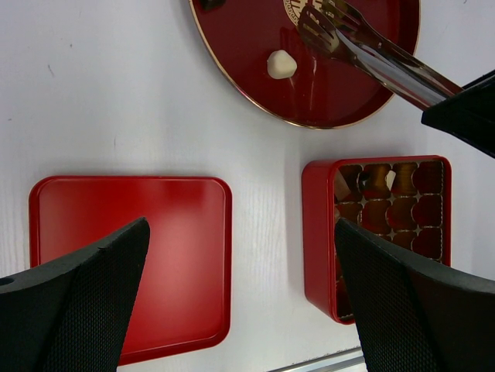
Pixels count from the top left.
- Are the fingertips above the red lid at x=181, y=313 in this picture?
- yes
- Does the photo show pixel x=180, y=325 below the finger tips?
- yes
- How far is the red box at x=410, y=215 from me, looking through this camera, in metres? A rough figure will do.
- 0.38 m
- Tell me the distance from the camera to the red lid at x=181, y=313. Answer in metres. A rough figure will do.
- 0.32 m
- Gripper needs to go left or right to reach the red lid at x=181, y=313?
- left
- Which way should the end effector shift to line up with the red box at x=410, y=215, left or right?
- right
